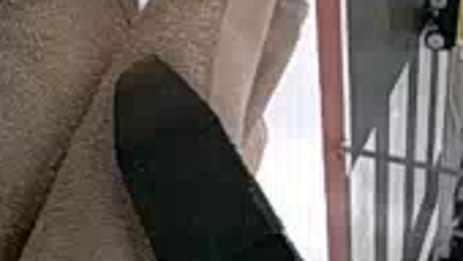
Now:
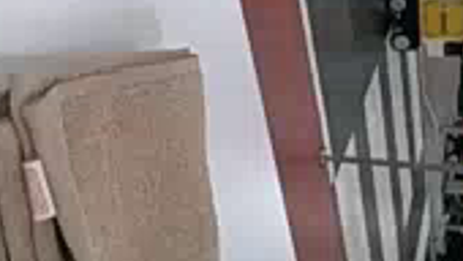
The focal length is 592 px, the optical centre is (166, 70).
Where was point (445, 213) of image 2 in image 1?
[454, 218]
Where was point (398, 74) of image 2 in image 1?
[428, 73]
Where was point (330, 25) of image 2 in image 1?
[367, 15]
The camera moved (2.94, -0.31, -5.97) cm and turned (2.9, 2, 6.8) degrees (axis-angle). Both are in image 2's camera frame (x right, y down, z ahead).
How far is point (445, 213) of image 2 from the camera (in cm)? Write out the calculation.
In image 1: (454, 218)
Lens distortion: small
With the camera's turn undone = (454, 218) rotated by (-2.9, -2, -6.8) degrees = (449, 213)
Shift in x = 449 - 445 = 4 px, too small to triangulate
Estimated depth ≈ 798.7 cm
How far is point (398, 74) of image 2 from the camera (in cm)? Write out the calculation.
In image 1: (428, 73)
Lens distortion: small
With the camera's turn undone = (428, 73) rotated by (-2.9, -2, -6.8) degrees = (404, 73)
Shift in x = 404 - 398 = 6 px, too small to triangulate
Estimated depth ≈ 580.6 cm
